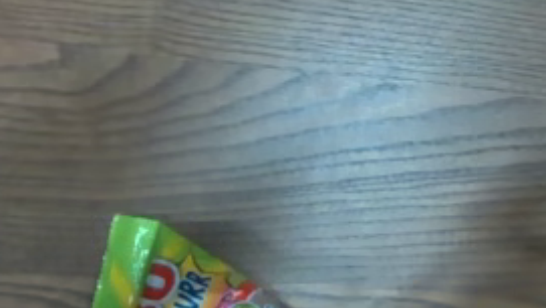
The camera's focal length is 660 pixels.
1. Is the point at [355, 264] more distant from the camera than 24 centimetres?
yes
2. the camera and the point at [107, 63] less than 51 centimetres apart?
yes
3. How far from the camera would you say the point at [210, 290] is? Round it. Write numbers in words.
thirty-four centimetres
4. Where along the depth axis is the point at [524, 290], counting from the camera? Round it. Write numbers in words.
thirty-eight centimetres
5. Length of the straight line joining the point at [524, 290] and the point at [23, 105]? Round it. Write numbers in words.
thirty centimetres
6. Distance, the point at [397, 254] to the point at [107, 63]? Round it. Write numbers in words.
nineteen centimetres
